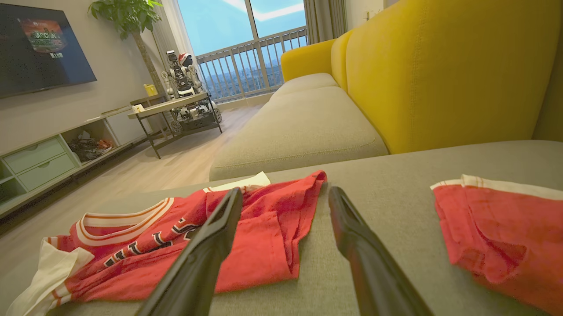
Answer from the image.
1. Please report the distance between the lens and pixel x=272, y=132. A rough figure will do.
81 centimeters.
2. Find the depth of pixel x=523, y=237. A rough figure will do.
16 centimeters.
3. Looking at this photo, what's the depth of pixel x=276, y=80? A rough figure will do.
340 centimeters.
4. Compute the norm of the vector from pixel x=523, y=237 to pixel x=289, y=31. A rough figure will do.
343 centimeters.
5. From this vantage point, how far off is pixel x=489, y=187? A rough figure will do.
23 centimeters.
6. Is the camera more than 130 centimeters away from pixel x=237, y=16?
Yes.
